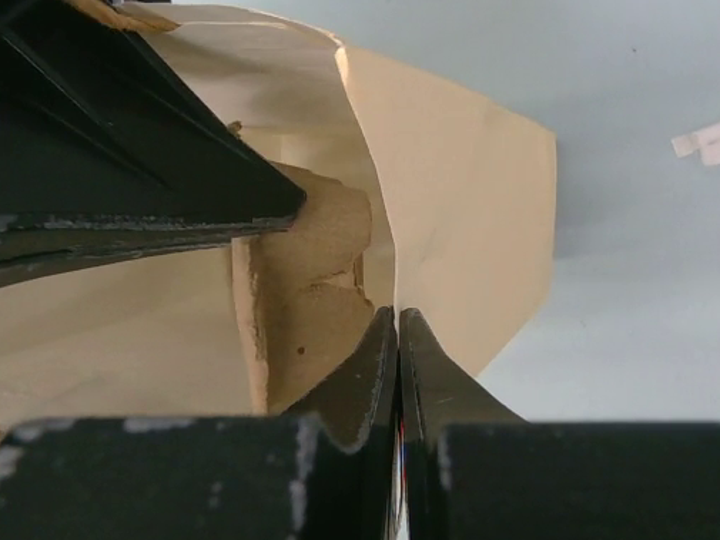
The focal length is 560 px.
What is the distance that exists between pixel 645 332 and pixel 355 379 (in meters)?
0.368

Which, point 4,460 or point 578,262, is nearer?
point 4,460

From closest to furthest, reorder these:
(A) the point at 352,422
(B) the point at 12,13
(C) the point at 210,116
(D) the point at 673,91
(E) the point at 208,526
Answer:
(E) the point at 208,526 → (A) the point at 352,422 → (B) the point at 12,13 → (C) the point at 210,116 → (D) the point at 673,91

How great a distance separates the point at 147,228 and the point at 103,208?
0.44 inches

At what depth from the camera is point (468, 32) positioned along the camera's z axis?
1.334ft

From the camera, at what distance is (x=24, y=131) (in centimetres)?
12.8

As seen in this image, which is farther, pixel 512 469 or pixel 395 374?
pixel 395 374

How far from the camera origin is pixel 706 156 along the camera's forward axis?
37.3 centimetres

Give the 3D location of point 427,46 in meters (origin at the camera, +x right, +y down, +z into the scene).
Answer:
(0.051, -0.170, 0.414)

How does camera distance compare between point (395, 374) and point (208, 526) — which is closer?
point (208, 526)

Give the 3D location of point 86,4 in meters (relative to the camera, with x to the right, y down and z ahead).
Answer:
(-0.062, -0.060, 0.128)

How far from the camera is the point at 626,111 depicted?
0.385 metres

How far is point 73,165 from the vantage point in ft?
0.431

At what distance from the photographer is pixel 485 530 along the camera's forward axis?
3.0cm

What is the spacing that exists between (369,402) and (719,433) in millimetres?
57

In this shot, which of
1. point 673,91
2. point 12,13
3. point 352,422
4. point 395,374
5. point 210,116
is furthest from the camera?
point 673,91

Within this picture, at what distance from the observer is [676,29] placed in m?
0.373

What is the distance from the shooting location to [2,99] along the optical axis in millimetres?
127

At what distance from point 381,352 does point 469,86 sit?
0.348 meters

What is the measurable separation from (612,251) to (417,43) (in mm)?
214

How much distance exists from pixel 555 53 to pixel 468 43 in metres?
0.064

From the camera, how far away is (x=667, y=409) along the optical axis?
0.396 metres

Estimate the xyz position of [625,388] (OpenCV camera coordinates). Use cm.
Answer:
(19.7, 8.8, 40.2)
